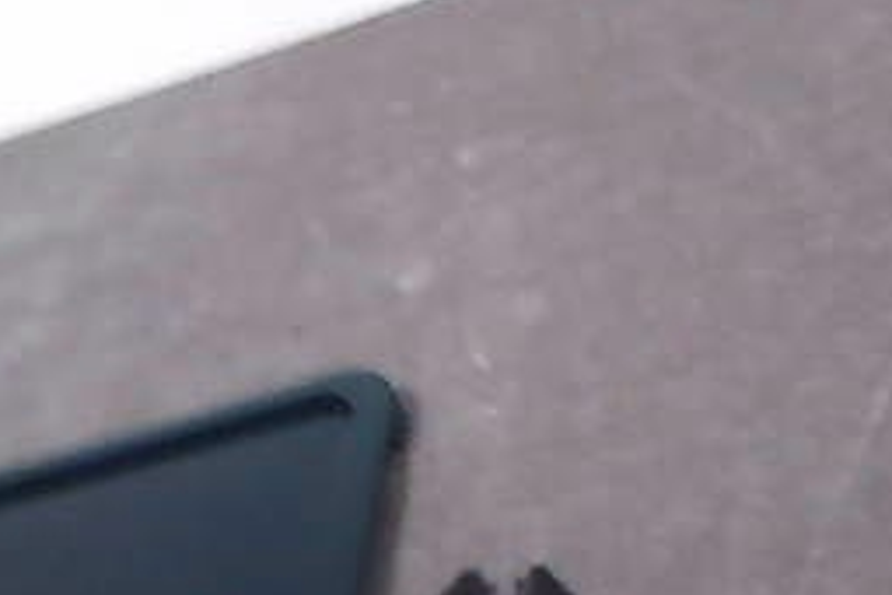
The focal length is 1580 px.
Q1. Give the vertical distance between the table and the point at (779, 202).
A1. 0.0 cm

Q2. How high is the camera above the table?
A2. 22.2 cm

